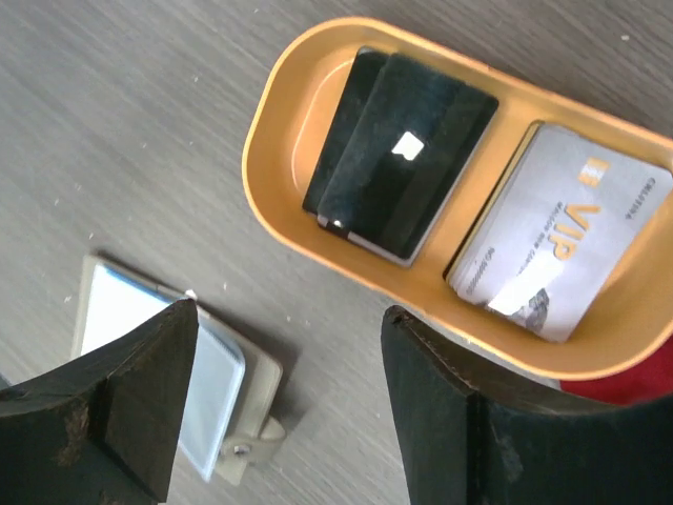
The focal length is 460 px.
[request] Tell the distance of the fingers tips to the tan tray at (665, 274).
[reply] 159 millimeters in a straight line.
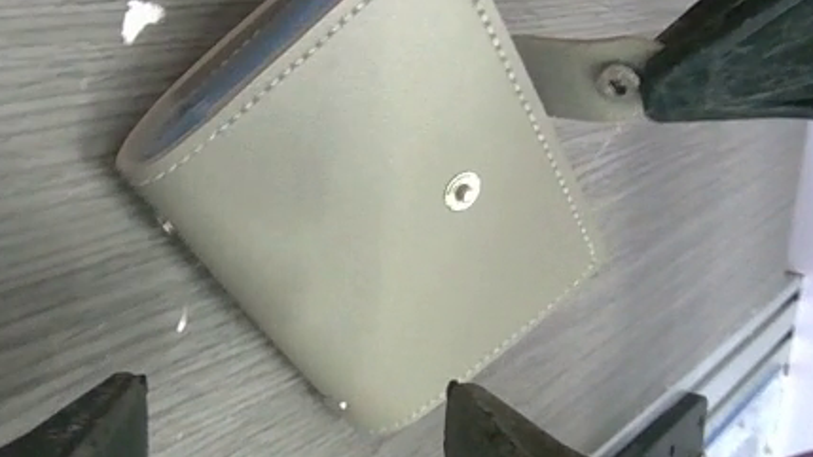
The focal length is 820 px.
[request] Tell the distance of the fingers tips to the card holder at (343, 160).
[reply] 48 millimeters in a straight line.
